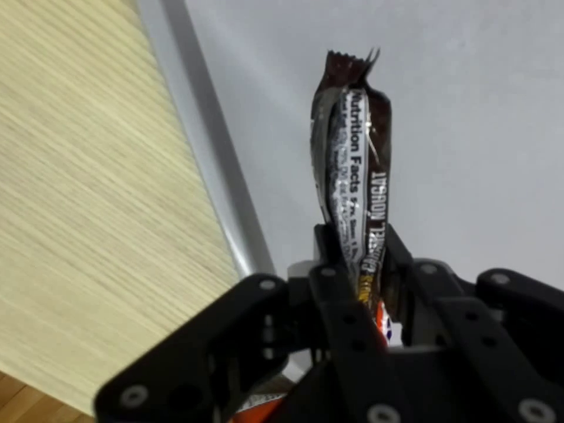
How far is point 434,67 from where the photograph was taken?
0.760 feet

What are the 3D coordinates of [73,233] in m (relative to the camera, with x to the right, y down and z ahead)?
(-0.124, 0.013, 0.253)

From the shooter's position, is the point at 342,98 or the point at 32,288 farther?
the point at 32,288

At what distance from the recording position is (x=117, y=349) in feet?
0.95

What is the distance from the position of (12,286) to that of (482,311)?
10.59 inches

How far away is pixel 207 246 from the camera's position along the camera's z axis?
264 millimetres

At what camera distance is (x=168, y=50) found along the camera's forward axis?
0.665 feet

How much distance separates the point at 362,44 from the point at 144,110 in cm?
12.1

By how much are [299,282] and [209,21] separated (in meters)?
0.15

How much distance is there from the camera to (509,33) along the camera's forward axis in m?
0.23

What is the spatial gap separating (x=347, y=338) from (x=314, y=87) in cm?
16.9

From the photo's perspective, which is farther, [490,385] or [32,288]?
[32,288]

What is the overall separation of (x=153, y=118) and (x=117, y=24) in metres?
0.05

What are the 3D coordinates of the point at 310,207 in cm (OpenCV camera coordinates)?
(1.7, -0.3, 25.8)

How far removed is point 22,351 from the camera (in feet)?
0.93

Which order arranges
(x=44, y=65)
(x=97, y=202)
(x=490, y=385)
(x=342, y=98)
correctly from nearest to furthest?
(x=490, y=385) → (x=342, y=98) → (x=44, y=65) → (x=97, y=202)

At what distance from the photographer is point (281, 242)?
0.871 feet

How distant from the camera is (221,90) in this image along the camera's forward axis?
0.23 metres

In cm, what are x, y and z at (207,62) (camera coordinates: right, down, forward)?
(-3.8, -7.7, 22.0)

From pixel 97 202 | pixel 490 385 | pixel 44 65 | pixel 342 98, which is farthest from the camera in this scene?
pixel 97 202

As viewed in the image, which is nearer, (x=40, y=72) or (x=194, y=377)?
(x=194, y=377)

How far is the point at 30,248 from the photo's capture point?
0.835ft

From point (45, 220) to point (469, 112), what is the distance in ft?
0.82
